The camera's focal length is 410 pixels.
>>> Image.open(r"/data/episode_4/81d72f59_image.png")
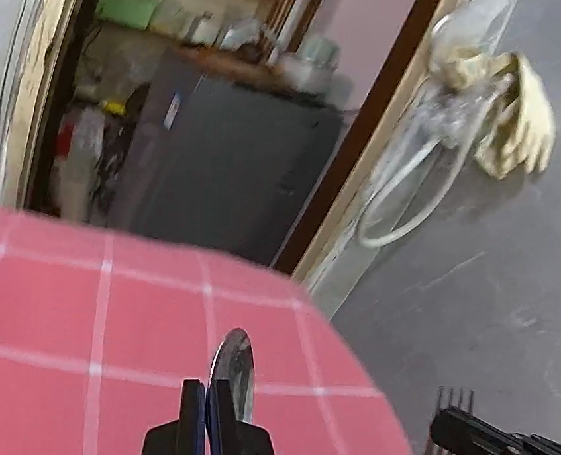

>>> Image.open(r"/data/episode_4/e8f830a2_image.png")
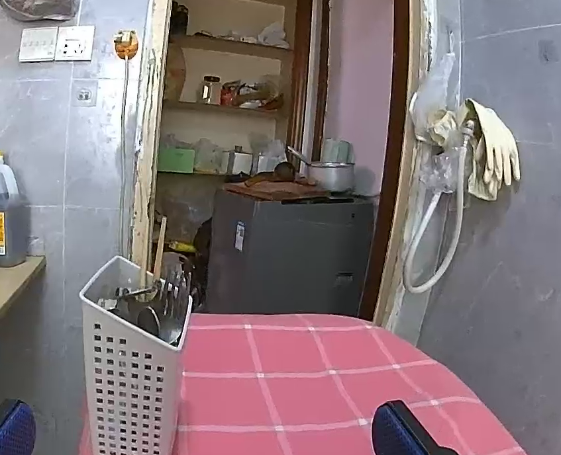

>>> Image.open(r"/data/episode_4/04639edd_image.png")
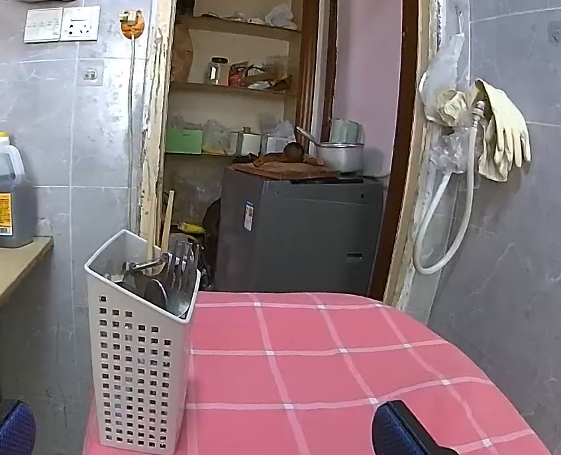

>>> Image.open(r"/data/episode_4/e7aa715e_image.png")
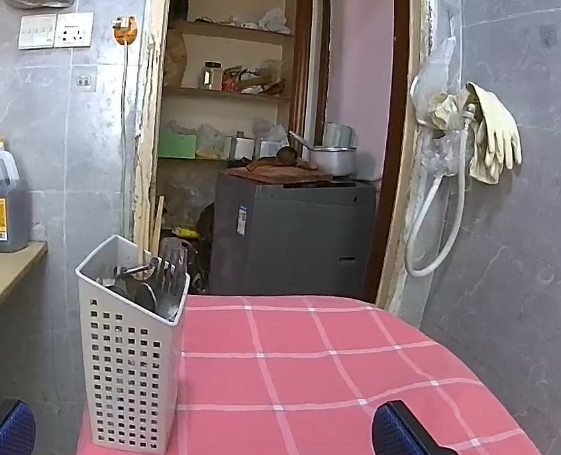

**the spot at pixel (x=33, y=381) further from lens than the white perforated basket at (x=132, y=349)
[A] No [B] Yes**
[B] Yes

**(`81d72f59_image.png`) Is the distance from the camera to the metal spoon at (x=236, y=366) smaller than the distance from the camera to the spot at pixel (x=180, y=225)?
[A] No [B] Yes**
[B] Yes

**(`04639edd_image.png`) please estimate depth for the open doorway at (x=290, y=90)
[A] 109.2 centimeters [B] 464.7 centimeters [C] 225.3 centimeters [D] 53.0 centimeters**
[C] 225.3 centimeters

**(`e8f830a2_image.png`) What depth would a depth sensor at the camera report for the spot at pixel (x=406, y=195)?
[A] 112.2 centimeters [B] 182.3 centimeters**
[A] 112.2 centimeters

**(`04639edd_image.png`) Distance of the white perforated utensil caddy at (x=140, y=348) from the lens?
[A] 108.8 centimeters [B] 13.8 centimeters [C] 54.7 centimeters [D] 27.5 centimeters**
[D] 27.5 centimeters

